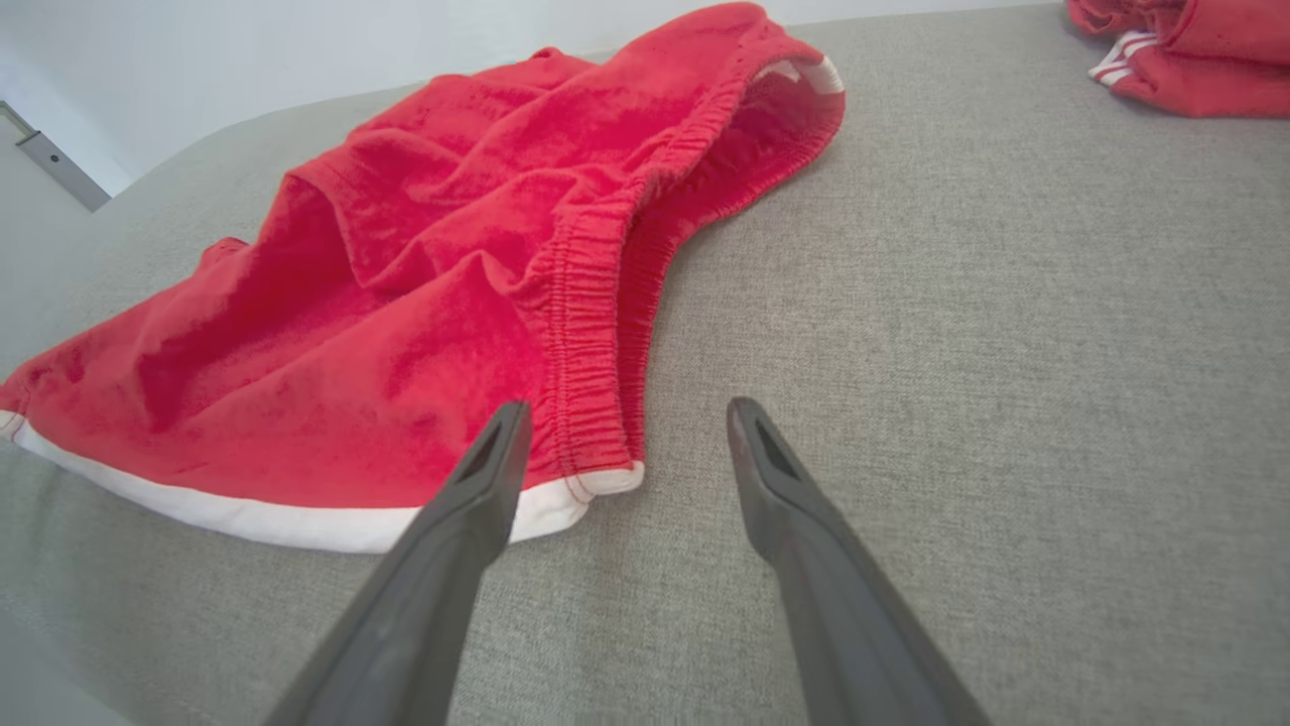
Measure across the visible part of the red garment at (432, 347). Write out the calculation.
True size ≈ 31.3 cm
Opposite edges: (171, 516), (841, 85)
Apparent size = √((841 - 171)² + (516 - 85)²) = 797 px
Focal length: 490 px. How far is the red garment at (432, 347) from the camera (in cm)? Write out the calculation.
Distance from the camera = focal length · true size / apparent size = 490 · 31.3 / 797 = 19.2 cm
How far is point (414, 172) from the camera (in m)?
0.200
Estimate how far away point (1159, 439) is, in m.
0.126
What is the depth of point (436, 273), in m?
0.184
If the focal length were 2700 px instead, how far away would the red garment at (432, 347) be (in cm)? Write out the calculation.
Distance from the camera = focal length · true size / apparent size = 2700 · 31.3 / 797 = 106.0 cm
